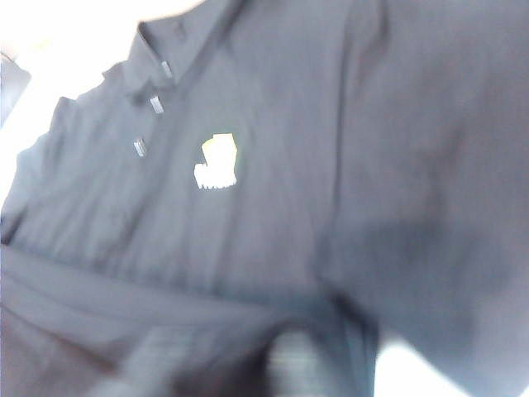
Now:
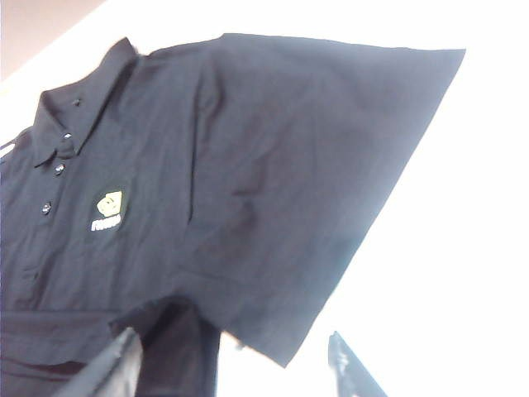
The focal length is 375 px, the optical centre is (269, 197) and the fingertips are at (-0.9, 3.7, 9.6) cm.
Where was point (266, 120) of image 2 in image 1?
[457, 68]
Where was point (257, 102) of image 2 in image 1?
[441, 43]
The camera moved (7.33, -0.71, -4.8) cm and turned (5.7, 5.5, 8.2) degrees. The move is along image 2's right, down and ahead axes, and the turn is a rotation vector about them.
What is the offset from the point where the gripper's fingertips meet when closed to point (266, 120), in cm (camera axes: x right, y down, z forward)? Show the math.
Match in image 1: (457, 68)
Lens distortion: small
With the camera's turn undone = (457, 68) rotated by (-5.7, -5.5, -8.2) degrees = (393, 91)
Shift in x = 393 - 266 = 127 px
Pixels from centre = 393 - 269 = 124 px
Depth = (focal length × move right - pixels from centre × move ahead) / shift = (375 × 7.33 - 124 × (-4.8)) / 127 = (2748.75 - (-595.2)) / 127 = 3343.95 / 127 = 26.3 cm
Right of the camera = (x - centre x) × depth / focal length = (266 - 269) × 26.3 / 375 = -0.2 cm
Down from the camera = (y - centre y) × depth / focal length = (120 - 197) × 26.3 / 375 = -5.4 cm
From the fingertips = (right, down, depth) - fingertips = (-0.2, -5.4, 26.3) - (-0.9, 3.7, 9.6) = (0.7, -9.1, 16.7) cm
Between the fingers? no
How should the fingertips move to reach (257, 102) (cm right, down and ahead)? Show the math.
Match in image 1: (441, 43)
Lens distortion: small
With the camera's turn undone = (441, 43) rotated by (-5.7, -5.5, -8.2) degrees = (375, 71)
Shift in x = 375 - 257 = 118 px
Pixels from centre = 375 - 269 = 106 px
Depth = (focal length × move right - pixels from centre × move ahead) / shift = (375 × 7.33 - 106 × (-4.8)) / 118 = (2748.75 - (-508.8)) / 118 = 3257.55 / 118 = 27.6 cm
Right of the camera = (x - centre x) × depth / focal length = (257 - 269) × 27.6 / 375 = -0.9 cm
Down from the camera = (y - centre y) × depth / focal length = (102 - 197) × 27.6 / 375 = -7.0 cm
From the fingertips = (right, down, depth) - fingertips = (-0.9, -7.0, 27.6) - (-0.9, 3.7, 9.6) = (0.0, -10.7, 18.0) cm
Between the fingers? no
